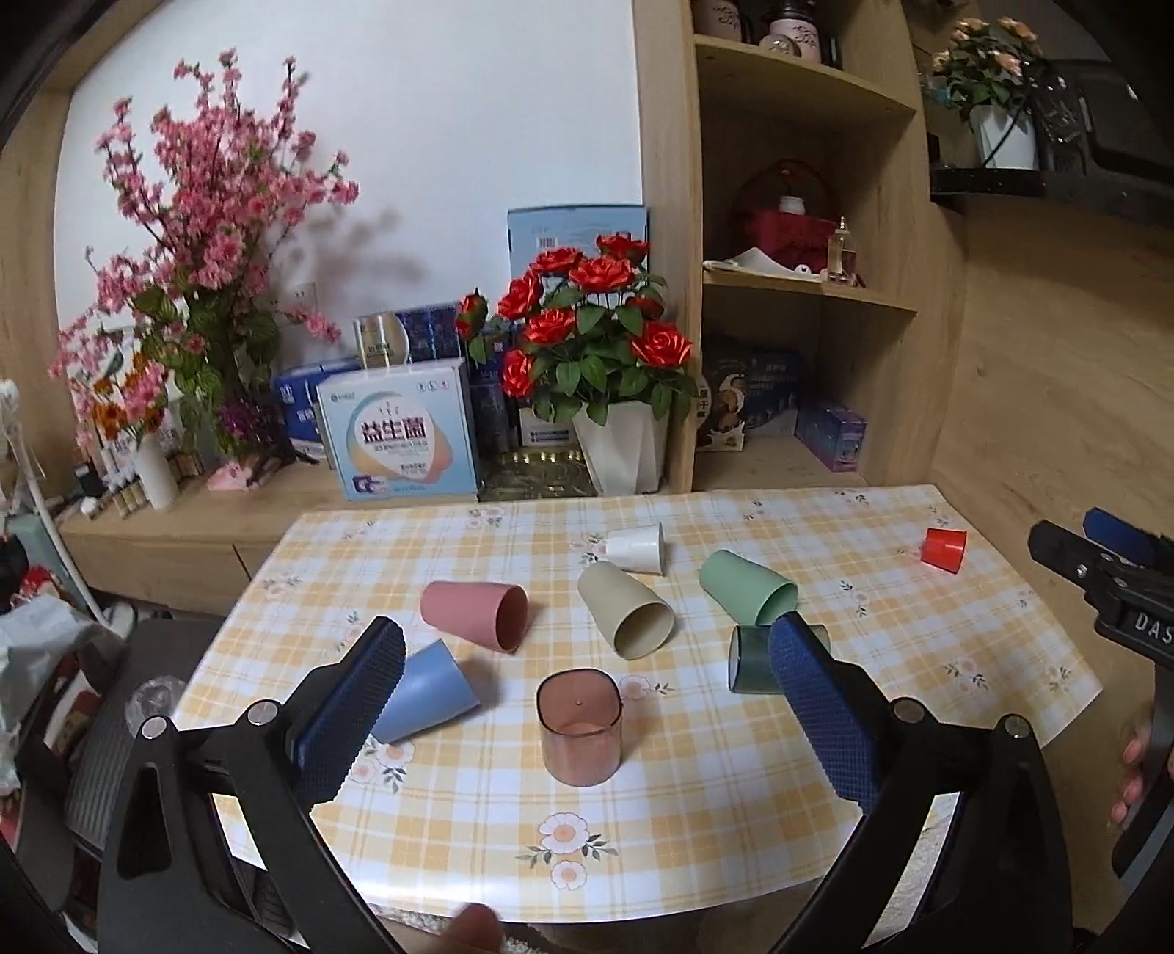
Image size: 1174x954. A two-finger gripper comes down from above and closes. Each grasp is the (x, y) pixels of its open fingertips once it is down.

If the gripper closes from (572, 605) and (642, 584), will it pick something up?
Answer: Yes

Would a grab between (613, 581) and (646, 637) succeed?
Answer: No

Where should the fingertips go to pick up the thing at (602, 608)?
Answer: [[587, 616], [668, 598]]

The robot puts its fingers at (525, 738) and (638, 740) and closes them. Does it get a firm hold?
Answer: Yes

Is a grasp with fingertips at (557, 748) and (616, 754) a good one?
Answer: No

